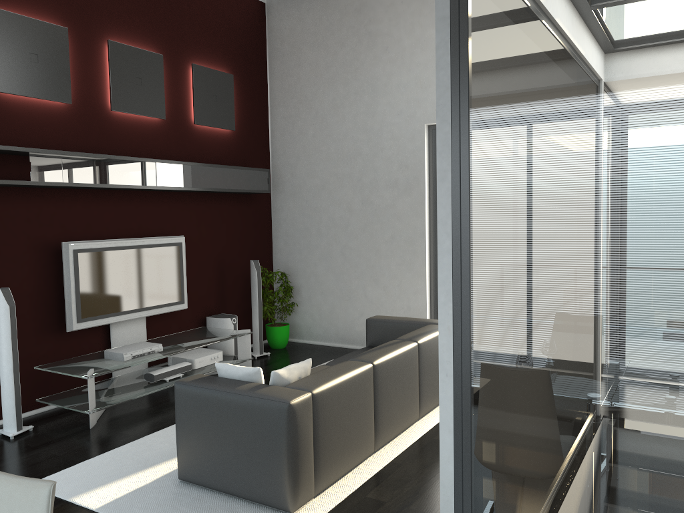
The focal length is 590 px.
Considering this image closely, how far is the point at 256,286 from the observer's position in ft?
23.2

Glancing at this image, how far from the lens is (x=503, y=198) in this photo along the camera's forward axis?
183 centimetres

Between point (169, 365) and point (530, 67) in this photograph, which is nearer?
point (530, 67)

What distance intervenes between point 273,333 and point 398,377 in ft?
10.9

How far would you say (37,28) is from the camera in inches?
201

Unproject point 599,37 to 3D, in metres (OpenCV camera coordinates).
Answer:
(0.72, -0.61, 1.66)

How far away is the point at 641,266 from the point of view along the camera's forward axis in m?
1.65

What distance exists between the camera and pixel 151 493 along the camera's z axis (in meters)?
3.61

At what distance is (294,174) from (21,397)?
4127 mm

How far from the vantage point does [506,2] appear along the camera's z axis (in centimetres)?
178

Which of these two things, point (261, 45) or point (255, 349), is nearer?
point (255, 349)

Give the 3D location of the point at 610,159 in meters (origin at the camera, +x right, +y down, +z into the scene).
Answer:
(0.76, -0.27, 1.67)

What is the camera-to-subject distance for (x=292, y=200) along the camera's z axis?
7.83m

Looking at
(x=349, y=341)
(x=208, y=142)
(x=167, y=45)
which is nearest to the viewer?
(x=167, y=45)

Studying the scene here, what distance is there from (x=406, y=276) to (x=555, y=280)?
17.3 feet

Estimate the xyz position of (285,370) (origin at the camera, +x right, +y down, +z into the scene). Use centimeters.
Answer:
(-35, 70, 366)

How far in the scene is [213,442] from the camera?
11.6 feet

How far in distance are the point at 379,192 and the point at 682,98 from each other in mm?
5615

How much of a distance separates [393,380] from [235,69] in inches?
186

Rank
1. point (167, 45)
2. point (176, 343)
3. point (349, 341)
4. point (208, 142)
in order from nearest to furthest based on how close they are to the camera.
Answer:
point (176, 343) → point (167, 45) → point (208, 142) → point (349, 341)

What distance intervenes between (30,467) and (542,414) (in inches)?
145

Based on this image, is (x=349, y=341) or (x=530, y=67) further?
(x=349, y=341)

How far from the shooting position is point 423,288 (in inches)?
273
